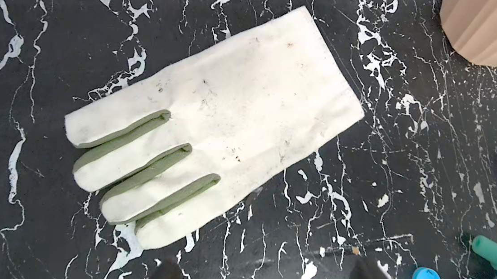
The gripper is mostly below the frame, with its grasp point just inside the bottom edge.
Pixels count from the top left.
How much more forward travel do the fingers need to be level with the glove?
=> It's 18.2 cm.
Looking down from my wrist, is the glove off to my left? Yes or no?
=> yes
